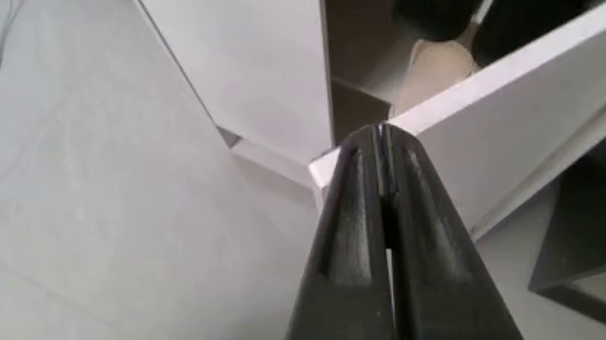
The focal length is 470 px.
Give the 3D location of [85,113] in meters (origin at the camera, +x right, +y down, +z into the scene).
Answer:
(-0.540, -0.142, 1.231)

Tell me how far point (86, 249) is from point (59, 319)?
161 mm

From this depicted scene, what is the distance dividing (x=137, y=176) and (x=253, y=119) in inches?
17.69

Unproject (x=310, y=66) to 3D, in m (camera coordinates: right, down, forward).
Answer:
(0.011, -0.127, 0.575)

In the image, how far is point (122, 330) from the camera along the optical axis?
1081mm

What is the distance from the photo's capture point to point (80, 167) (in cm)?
119.1

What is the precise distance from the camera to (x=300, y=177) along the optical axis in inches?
42.53

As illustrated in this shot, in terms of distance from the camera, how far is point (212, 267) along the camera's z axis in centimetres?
108.4

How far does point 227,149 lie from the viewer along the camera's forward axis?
114.9 centimetres

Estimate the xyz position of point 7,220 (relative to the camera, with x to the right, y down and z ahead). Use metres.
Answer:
(-0.694, 0.120, 1.185)

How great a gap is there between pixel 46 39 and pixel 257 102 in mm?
857

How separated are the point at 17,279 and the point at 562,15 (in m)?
1.216

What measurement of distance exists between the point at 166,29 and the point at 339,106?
1.289 feet

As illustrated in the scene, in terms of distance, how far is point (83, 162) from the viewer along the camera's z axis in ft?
3.915

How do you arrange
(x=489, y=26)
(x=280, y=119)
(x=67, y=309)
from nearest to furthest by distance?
(x=489, y=26)
(x=280, y=119)
(x=67, y=309)

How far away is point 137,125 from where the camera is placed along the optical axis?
120.3cm

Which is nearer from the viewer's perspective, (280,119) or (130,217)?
(280,119)

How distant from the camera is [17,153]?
122.6 cm

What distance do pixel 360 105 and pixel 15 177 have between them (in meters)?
0.865

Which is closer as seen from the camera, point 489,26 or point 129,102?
point 489,26

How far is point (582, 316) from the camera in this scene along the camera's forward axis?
0.938 meters

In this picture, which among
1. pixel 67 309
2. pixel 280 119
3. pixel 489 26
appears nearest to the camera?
pixel 489 26
